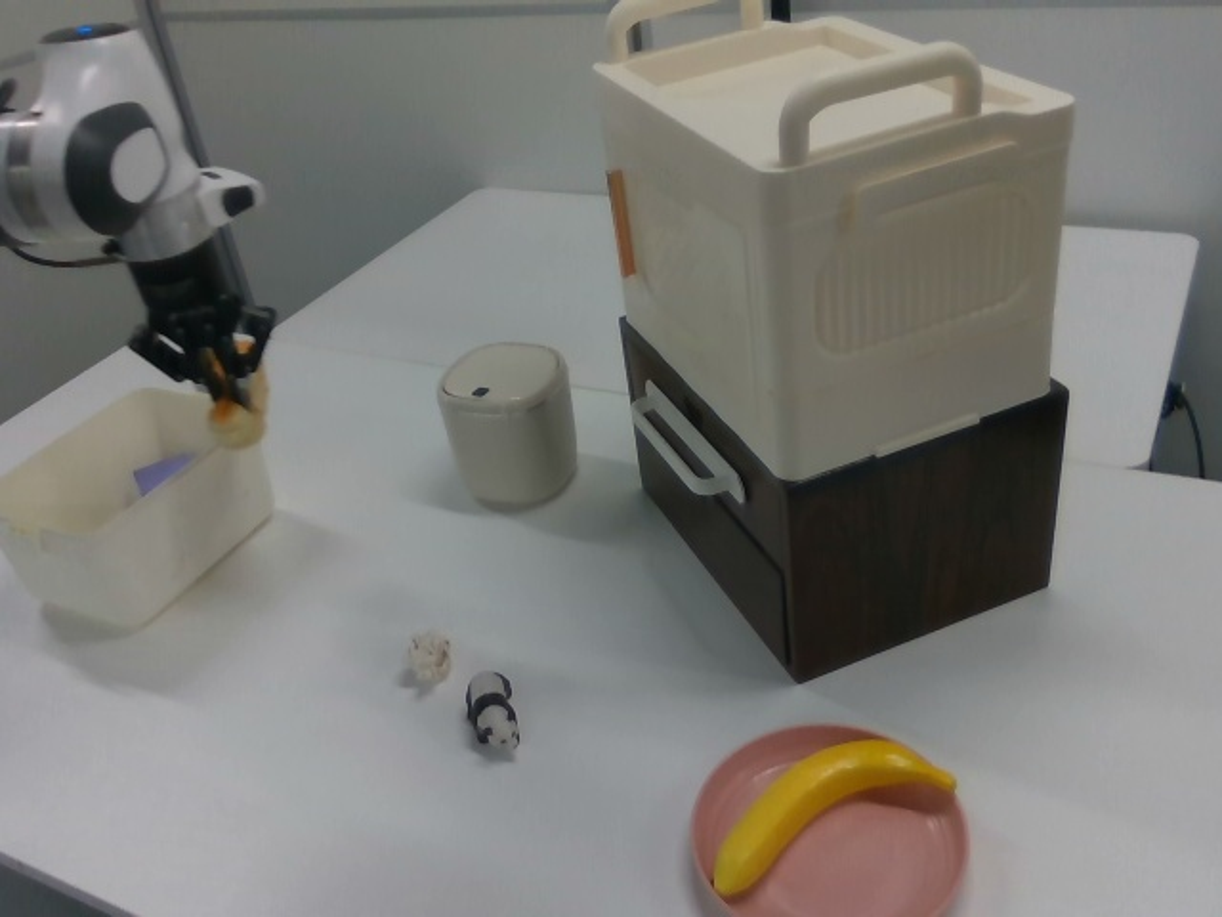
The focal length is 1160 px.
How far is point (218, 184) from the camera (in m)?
0.979
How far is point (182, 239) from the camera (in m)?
0.956
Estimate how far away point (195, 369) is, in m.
1.062
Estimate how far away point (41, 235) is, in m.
0.850
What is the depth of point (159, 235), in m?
0.945
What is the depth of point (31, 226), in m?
0.839
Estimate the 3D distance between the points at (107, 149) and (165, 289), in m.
0.174
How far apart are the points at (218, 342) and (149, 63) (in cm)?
24.7
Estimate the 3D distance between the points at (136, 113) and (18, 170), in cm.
9.9
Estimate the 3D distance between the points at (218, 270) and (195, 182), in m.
0.081
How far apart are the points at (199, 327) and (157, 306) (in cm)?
4.8
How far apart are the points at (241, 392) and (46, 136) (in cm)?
32.2
